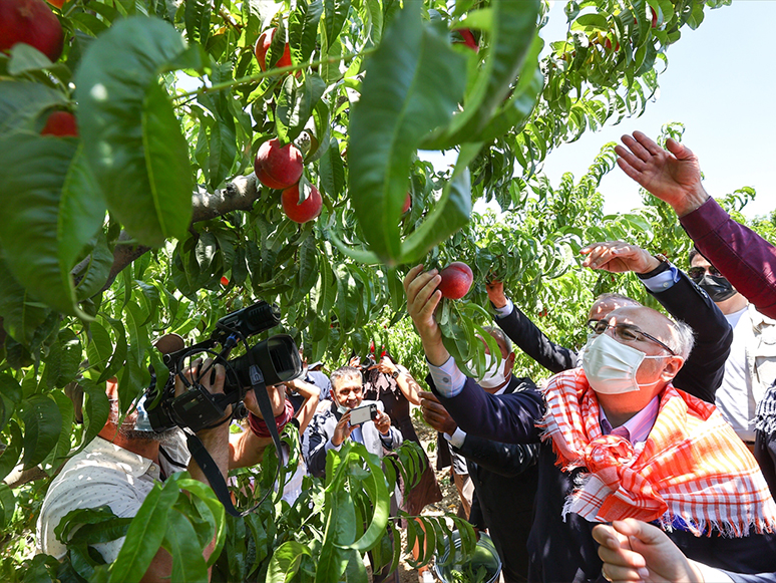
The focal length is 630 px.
Give me the direct distance from the white face mask at x=613, y=365 to the eyeglasses at x=626, y=333. Give it in feet. Just the number. 0.3
